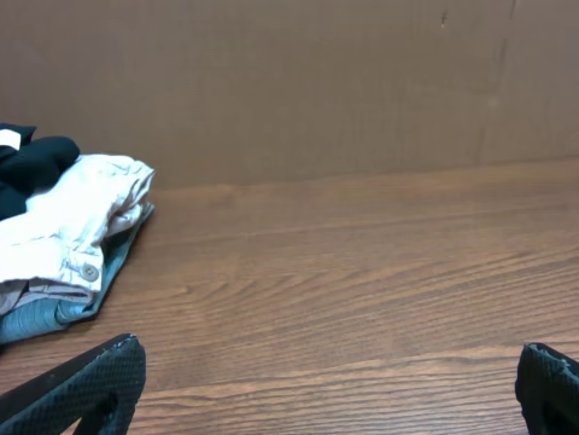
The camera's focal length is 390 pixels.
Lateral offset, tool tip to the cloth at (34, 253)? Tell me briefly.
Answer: That's 24.0 cm to the left.
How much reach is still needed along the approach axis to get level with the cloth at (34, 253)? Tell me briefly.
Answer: Something like 19.5 cm.
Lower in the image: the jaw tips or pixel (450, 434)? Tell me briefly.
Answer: Pixel (450, 434) is lower in the image.
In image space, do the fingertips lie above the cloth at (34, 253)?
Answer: No.
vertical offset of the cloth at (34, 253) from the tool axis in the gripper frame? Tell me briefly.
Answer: You'd move 9.0 cm down.
